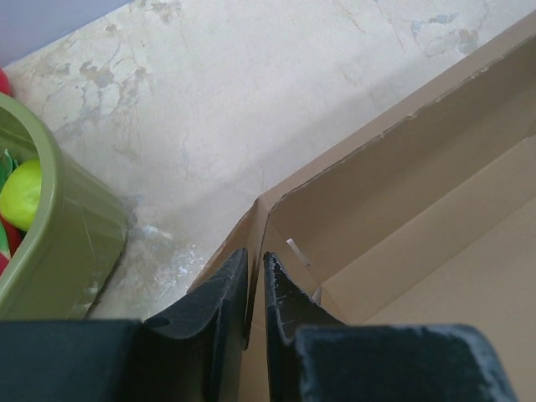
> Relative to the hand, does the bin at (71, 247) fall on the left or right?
left
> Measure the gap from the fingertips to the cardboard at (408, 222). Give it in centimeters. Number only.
24.6
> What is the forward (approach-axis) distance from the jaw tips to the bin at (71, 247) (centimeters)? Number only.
5.3
